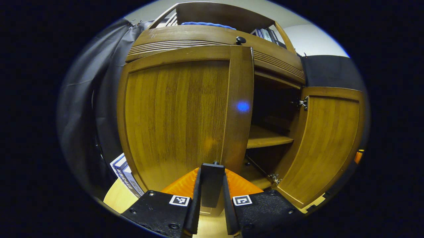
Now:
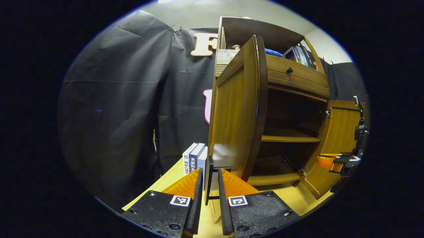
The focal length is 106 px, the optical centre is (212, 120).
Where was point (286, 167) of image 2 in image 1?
[250, 171]
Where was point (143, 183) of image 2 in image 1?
[102, 194]
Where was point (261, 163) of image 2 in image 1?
hidden
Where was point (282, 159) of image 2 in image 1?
[244, 161]
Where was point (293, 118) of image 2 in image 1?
[253, 112]
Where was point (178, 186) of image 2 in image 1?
on the gripper
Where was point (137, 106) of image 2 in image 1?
[74, 110]
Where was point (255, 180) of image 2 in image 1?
hidden
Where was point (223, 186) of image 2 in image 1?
on the gripper
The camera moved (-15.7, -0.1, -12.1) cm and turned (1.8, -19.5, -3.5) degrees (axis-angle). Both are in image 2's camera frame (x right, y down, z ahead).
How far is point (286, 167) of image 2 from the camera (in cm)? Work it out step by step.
In image 1: (250, 171)
Lens distortion: too large to triangulate
Depth by eye ≈ 52.9 cm
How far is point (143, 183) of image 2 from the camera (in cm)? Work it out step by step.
In image 1: (102, 194)
Lens distortion: too large to triangulate
Depth by eye ≈ 48.8 cm
